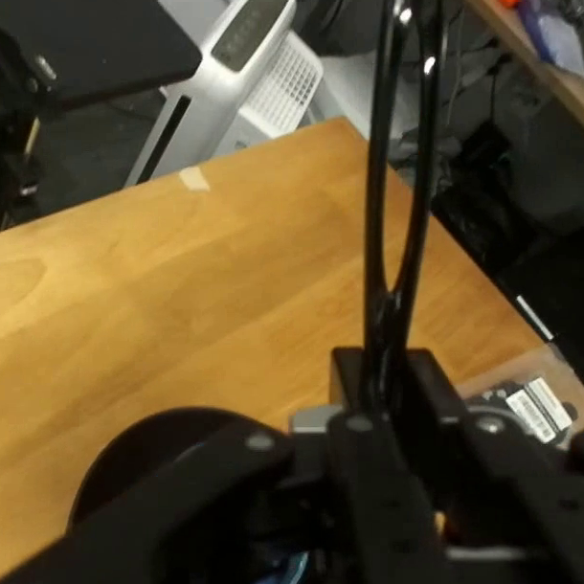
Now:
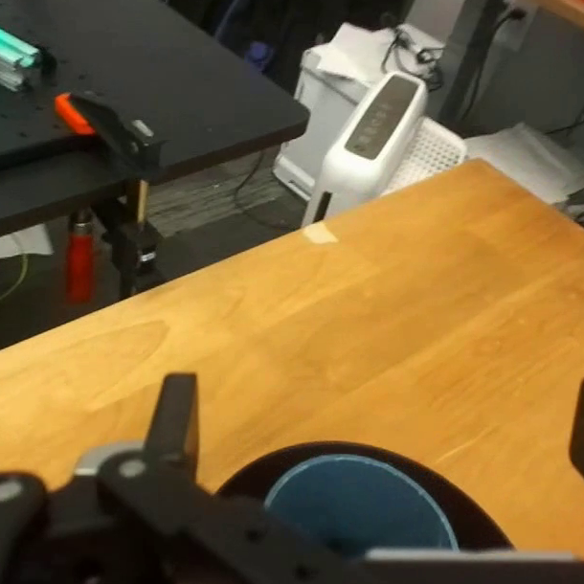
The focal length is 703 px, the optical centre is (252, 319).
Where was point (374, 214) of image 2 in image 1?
[245, 164]
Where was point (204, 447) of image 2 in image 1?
[78, 392]
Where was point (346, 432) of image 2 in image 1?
[206, 383]
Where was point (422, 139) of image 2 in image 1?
[284, 54]
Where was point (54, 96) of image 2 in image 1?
out of view
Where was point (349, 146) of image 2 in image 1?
[216, 52]
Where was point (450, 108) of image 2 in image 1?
[314, 19]
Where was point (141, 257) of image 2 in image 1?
[22, 189]
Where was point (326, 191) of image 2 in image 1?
[185, 96]
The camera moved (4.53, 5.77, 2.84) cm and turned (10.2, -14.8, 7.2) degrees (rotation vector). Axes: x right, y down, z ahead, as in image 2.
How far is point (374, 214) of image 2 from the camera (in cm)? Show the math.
Match in image 1: (245, 164)
Lens distortion: small
With the camera's turn undone = (245, 164) rotated by (-10.2, 14.8, -7.2) degrees = (416, 280)
Parallax in y = 280 - 214 = 66 px
Pixels from centre = 280 - 319 = -39 px
Depth = (focal length * move down - pixels from centre * move ahead) / parallax = (703 * 5.77 - (-39) * 2.84) / 66 = (4056.31 - (-110.76)) / 66 = 4167.07 / 66 = 63.1 cm
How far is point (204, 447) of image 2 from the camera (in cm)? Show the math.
Match in image 1: (78, 392)
Lens distortion: small
With the camera's turn undone = (78, 392) rotated by (-10.2, 14.8, -7.2) degrees = (279, 529)
Parallax in y = 529 - 447 = 82 px
Pixels from centre = 529 - 319 = 210 px
Depth = (focal length * move down - pixels from centre * move ahead) / parallax = (703 * 5.77 - 210 * 2.84) / 82 = (4056.31 - 596.4) / 82 = 3459.91 / 82 = 42.2 cm
